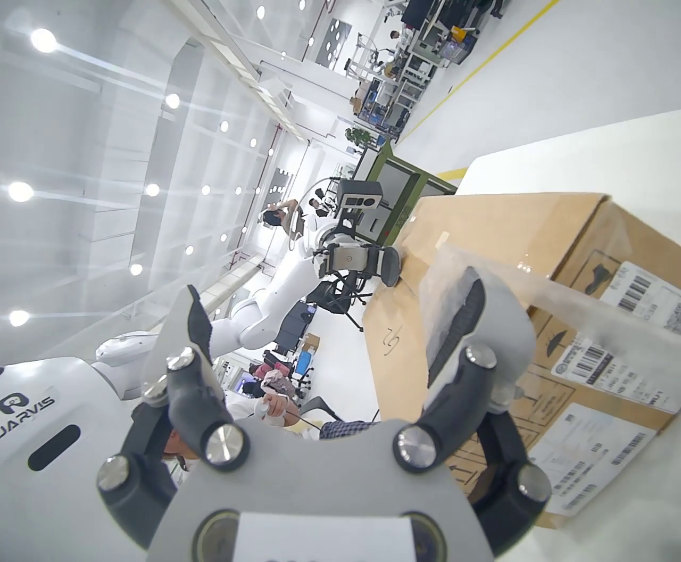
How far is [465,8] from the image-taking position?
3.040m

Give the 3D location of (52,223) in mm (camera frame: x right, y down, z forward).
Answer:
(-3747, -617, 3212)

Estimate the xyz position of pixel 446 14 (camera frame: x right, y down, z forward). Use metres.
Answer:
(1.636, -3.519, 3.169)

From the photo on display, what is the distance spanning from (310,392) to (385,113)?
5502 millimetres

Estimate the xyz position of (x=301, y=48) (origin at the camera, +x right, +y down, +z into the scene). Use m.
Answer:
(-0.591, -4.959, 5.457)

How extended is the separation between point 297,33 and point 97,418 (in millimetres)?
7391

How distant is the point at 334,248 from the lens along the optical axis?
1.281 feet

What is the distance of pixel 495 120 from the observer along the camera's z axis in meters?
1.970

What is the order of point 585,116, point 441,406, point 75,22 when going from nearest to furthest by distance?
point 441,406
point 585,116
point 75,22

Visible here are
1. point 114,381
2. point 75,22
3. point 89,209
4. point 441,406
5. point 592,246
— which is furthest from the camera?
point 89,209

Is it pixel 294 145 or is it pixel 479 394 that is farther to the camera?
pixel 294 145

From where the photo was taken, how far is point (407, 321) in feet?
0.970

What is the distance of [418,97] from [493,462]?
20.026 ft

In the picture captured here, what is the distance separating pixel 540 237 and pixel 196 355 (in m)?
0.184

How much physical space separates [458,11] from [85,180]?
18.601ft

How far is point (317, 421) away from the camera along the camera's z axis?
104.2 cm

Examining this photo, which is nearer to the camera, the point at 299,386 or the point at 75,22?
the point at 75,22

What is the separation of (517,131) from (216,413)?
2.283 metres

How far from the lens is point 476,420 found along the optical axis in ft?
0.200

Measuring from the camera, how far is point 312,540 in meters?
0.043

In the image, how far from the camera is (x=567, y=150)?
1.110 ft

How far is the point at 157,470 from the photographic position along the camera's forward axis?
6.3 centimetres

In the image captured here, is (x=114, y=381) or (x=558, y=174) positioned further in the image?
(x=114, y=381)
